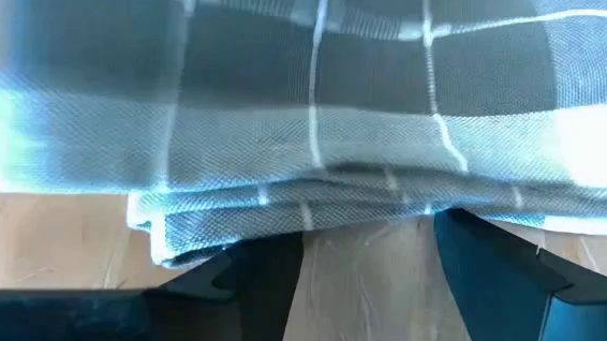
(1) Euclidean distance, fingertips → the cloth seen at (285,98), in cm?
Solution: 4.6 cm, roughly.
